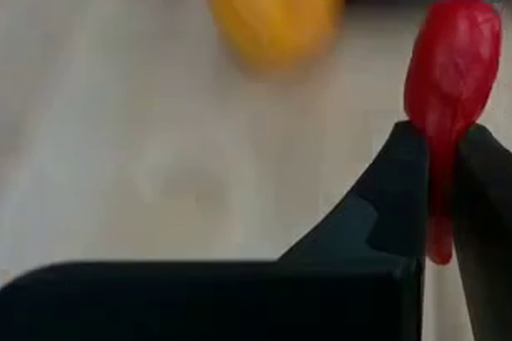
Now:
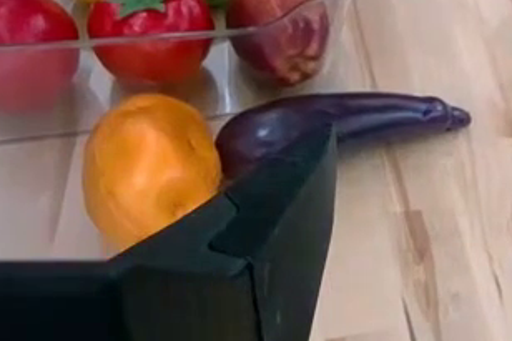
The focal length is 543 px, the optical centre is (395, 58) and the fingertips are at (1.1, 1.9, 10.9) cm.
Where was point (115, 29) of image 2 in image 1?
out of view
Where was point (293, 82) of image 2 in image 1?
out of view
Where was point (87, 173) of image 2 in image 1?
out of view
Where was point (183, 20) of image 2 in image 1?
out of view
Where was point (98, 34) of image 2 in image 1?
out of view
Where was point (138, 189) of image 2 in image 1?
out of view
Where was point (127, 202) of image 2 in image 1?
[253, 2]
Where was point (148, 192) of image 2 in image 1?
out of view
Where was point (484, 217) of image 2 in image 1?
out of view
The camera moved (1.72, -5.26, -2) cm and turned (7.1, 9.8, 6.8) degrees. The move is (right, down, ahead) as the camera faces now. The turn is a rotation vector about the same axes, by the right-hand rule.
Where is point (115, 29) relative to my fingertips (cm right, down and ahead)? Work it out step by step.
In image 1: out of view, so can't triangulate
Depth by eye: about 30.2 cm
Right of the camera = (x - centre x) * depth / focal length = (115 - 395) * 30.2 / 543 = -15.6 cm
Down from the camera = (y - centre y) * depth / focal length = (29 - 58) * 30.2 / 543 = -1.6 cm
Offset = (right, down, depth) - fingertips = (-15.6, -1.6, 30.2) - (1.1, 1.9, 10.9) = (-16.7, -3.5, 19.3) cm
Is that point where the fingertips would close? no
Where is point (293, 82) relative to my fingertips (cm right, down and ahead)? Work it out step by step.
In image 1: out of view, so can't triangulate
Depth by eye: about 33.7 cm
Right of the camera = (x - centre x) * depth / focal length = (293 - 395) * 33.7 / 543 = -6.3 cm
Down from the camera = (y - centre y) * depth / focal length = (82 - 58) * 33.7 / 543 = 1.5 cm
Offset = (right, down, depth) - fingertips = (-6.3, 1.5, 33.7) - (1.1, 1.9, 10.9) = (-7.4, -0.4, 22.8) cm
Is that point where the fingertips would close? no
